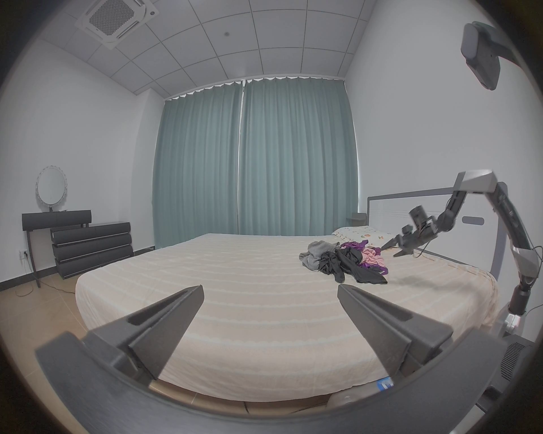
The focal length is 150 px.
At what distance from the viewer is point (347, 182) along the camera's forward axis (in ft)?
6.192

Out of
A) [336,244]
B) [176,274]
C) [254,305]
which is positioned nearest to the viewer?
[254,305]

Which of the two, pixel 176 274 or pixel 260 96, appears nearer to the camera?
pixel 176 274

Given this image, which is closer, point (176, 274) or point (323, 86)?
point (176, 274)

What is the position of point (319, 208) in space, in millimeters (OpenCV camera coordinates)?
(658, -106, 1936)

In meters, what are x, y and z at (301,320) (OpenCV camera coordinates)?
(0.087, 0.295, 0.356)

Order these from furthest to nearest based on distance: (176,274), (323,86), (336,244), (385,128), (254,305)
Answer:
(323,86)
(385,128)
(336,244)
(176,274)
(254,305)

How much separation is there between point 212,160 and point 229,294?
2030 mm

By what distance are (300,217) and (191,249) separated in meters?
1.398

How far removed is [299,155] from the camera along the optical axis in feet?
6.255

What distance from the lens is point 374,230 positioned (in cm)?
128.3

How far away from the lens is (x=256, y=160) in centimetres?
196.0

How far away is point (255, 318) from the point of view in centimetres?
37.2

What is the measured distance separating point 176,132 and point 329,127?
2484 millimetres

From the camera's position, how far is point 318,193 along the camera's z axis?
192.3 cm

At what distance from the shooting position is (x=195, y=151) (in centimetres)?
202.7

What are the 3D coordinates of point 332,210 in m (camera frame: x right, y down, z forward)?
(0.849, -0.088, 1.928)

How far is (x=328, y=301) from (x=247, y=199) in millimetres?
1732

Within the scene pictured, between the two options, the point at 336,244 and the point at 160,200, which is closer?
the point at 336,244

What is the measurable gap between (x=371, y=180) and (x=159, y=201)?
10.452 feet

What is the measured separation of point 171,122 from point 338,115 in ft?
9.195

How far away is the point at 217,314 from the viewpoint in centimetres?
37.3

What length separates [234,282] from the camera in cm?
57.7
